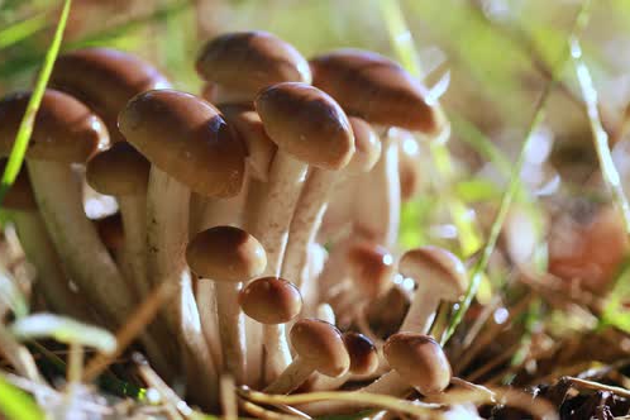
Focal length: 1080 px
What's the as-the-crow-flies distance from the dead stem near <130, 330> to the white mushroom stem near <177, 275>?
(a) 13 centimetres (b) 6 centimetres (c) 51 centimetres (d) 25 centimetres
b
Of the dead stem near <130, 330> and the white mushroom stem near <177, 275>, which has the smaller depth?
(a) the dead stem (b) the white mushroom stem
a
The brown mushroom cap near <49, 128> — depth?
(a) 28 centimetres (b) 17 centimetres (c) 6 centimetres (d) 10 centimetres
a
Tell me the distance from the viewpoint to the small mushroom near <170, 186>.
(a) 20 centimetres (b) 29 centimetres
b
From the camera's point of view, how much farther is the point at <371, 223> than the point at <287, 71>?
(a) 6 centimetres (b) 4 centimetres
a
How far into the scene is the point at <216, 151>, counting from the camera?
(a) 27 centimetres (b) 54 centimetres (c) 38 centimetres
a
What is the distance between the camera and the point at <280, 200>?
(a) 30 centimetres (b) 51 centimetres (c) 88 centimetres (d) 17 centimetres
a
